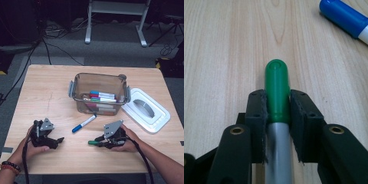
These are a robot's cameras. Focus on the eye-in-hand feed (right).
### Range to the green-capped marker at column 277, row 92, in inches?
approximately 3.6 inches

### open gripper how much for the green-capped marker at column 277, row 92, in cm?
approximately 1.4 centimetres

